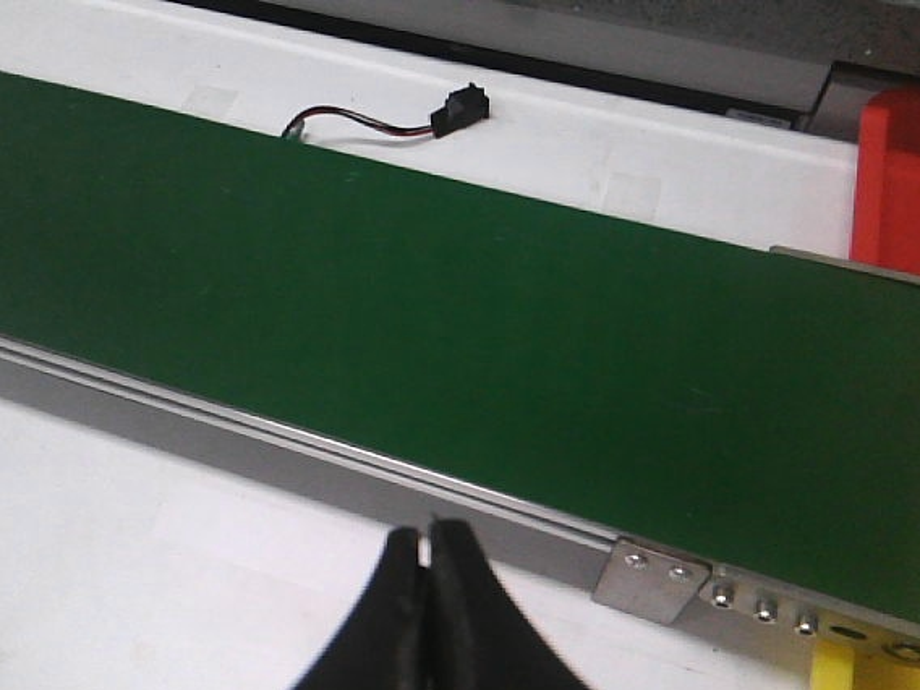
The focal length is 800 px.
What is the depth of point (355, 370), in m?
0.327
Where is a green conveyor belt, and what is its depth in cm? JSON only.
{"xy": [728, 404], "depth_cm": 31.4}
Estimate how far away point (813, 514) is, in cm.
28.8
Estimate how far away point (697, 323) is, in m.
0.335
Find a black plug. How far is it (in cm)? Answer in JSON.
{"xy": [465, 106], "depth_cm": 50.1}
